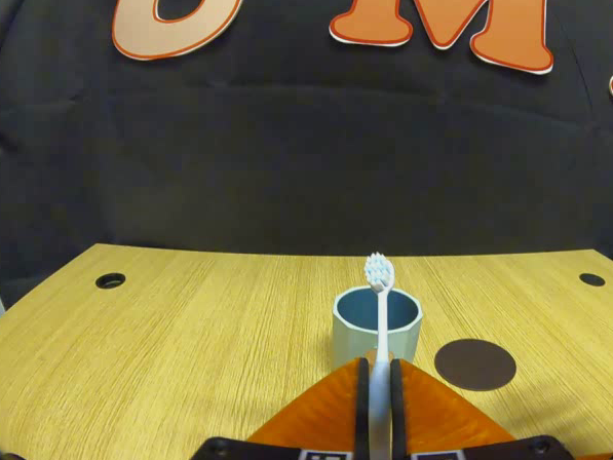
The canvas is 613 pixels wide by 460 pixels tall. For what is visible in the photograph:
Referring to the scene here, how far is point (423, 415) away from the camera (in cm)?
8.7

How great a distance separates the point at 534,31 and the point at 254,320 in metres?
0.70

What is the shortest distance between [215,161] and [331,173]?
204 mm

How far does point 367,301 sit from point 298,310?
0.15 metres

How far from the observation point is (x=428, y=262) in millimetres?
557

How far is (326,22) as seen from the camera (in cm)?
42.1

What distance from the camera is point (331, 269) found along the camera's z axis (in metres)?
0.55

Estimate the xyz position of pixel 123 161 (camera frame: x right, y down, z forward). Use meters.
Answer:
(-0.362, -0.139, 0.547)

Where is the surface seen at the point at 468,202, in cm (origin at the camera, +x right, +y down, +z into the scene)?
(29.7, -5.6, 54.4)

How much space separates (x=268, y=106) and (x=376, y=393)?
49.3 cm

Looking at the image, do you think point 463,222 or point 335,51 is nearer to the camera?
point 335,51

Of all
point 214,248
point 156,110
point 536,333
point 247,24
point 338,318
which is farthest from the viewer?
point 214,248

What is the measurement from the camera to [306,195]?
1.837ft

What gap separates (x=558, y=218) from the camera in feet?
1.78

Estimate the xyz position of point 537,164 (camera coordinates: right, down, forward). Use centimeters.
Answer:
(43.5, -14.2, 49.6)

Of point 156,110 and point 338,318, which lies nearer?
point 338,318

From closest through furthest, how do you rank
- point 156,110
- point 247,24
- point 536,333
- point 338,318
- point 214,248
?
1. point 338,318
2. point 536,333
3. point 247,24
4. point 156,110
5. point 214,248

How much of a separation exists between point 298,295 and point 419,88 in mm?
417

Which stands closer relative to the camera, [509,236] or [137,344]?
[137,344]

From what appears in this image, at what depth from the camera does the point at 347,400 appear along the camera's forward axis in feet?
0.34

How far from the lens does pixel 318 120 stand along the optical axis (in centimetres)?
50.1

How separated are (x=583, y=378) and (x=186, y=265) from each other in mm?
622

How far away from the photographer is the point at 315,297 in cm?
46.9
